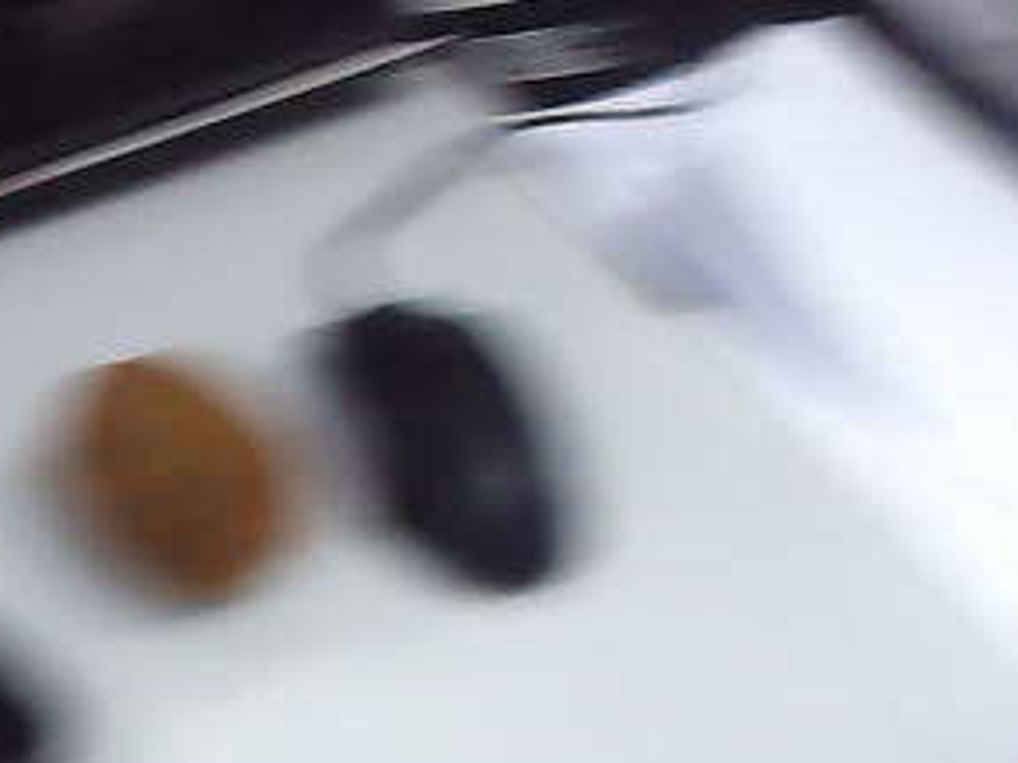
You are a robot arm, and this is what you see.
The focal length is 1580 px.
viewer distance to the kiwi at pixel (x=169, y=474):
408 millimeters.
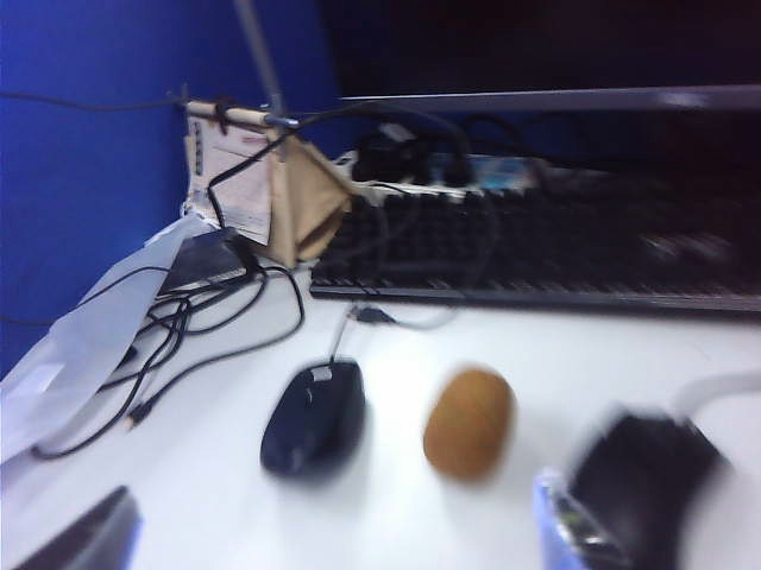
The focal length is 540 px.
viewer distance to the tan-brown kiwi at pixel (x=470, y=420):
309 millimeters.
